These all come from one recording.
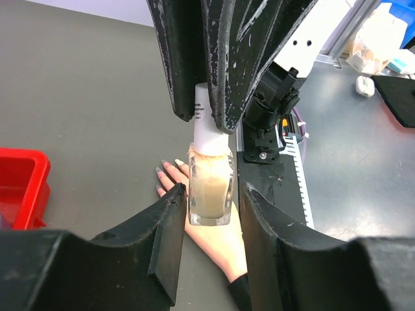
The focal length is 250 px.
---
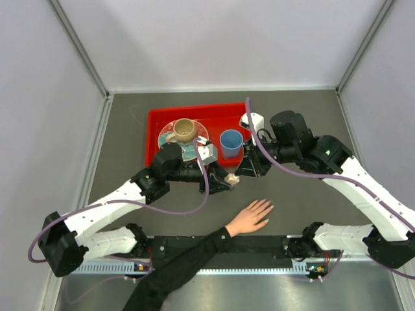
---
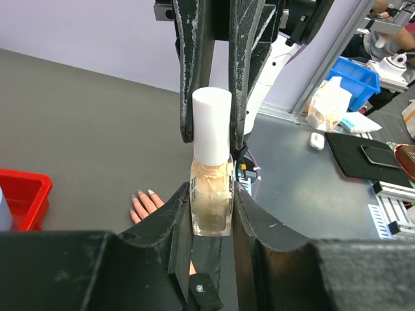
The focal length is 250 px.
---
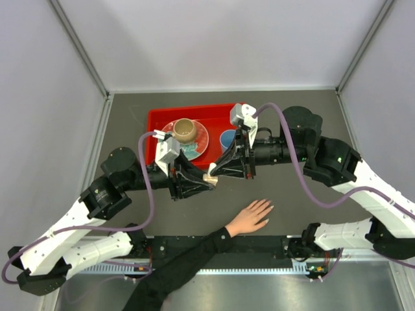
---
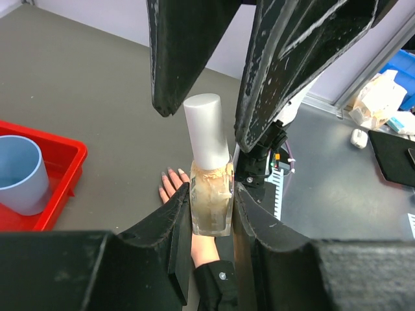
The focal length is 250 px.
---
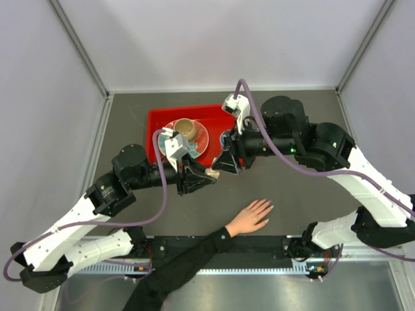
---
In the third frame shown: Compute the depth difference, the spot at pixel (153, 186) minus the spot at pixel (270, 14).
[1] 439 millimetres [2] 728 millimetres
[1]
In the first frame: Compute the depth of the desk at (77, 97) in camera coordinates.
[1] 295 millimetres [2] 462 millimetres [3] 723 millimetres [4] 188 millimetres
[2]
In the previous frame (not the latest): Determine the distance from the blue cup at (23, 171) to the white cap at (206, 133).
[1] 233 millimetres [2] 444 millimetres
[2]
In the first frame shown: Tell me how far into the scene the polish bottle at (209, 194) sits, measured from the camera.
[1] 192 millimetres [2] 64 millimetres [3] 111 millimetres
[3]
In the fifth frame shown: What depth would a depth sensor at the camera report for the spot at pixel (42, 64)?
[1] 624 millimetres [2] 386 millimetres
[1]
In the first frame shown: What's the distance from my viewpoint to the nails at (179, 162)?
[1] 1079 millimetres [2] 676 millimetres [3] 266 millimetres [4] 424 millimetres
[4]
